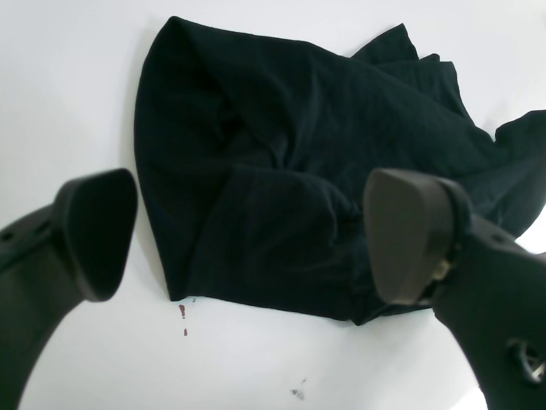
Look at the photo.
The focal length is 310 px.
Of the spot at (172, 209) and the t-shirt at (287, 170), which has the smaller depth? the spot at (172, 209)
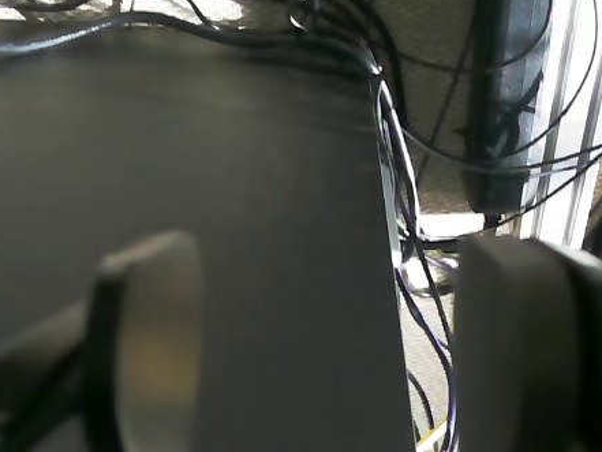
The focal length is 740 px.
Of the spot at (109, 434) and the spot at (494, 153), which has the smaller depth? the spot at (109, 434)
